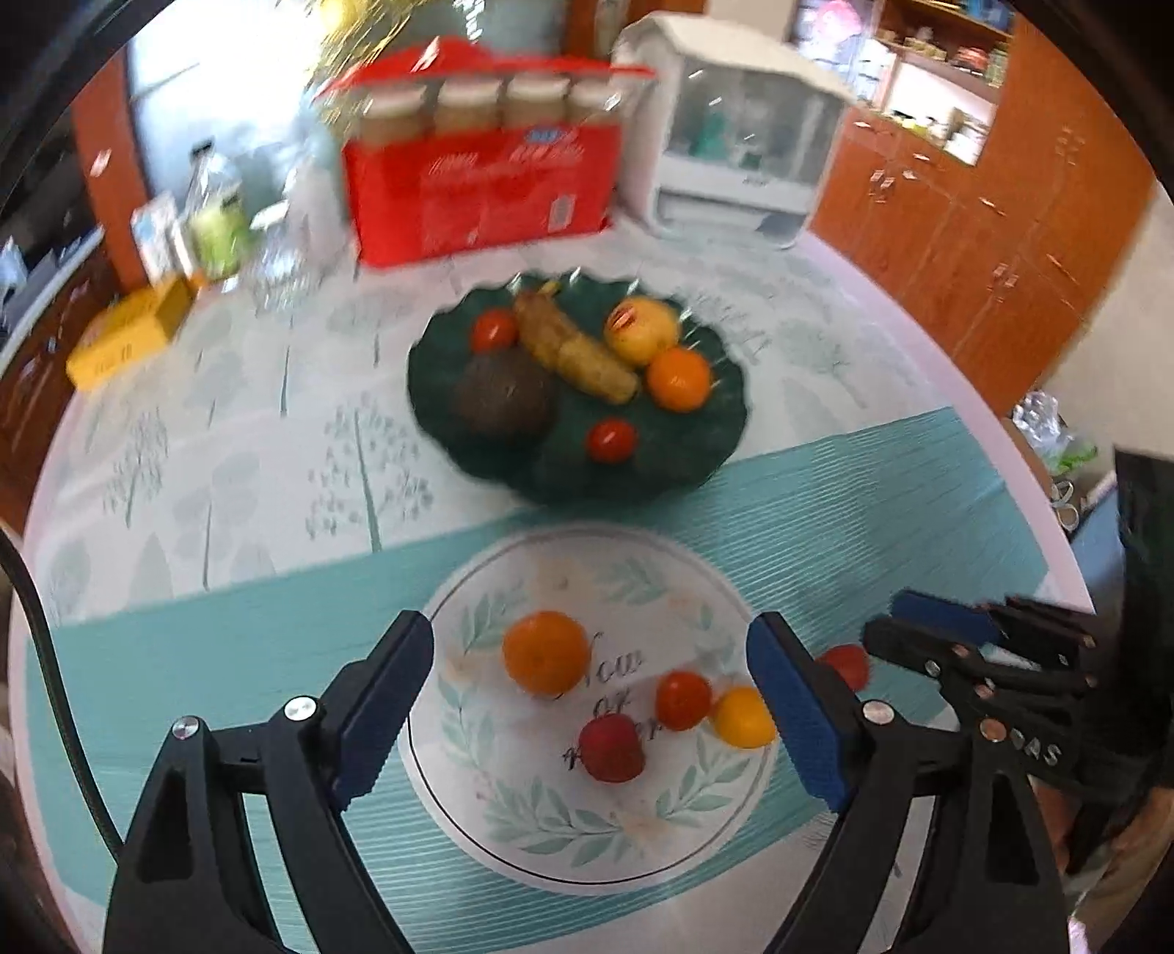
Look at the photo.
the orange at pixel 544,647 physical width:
40 mm
